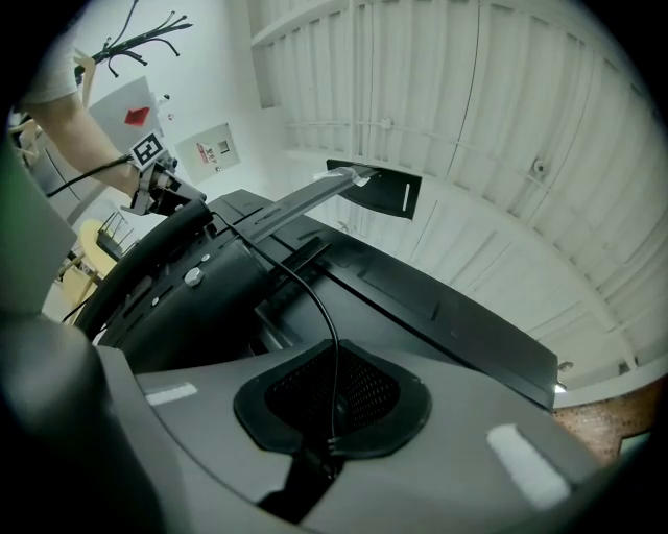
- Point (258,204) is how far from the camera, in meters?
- About 0.480 m from the camera.
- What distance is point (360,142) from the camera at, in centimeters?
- It's roughly 129.6 cm from the lens.
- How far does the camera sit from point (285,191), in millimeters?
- The depth is 2252 mm.
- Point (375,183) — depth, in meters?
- 0.341 m, roughly.
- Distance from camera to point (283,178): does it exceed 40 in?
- Yes
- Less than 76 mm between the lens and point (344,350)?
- No
